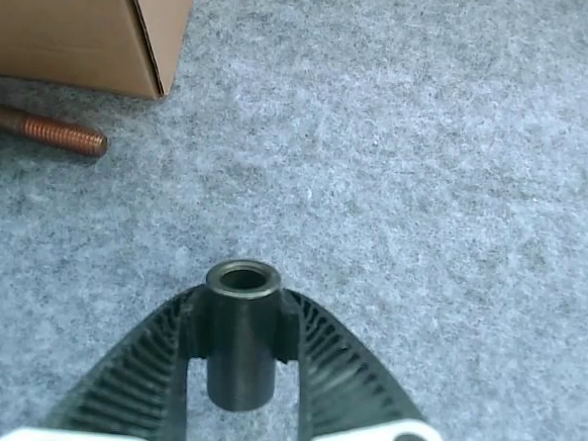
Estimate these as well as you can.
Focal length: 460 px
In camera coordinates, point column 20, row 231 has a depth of 14.9 cm.
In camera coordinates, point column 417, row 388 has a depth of 14.7 cm.
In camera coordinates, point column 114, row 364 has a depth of 9.1 cm.
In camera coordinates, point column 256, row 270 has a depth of 11.7 cm.
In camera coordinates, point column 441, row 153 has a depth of 17.3 cm.
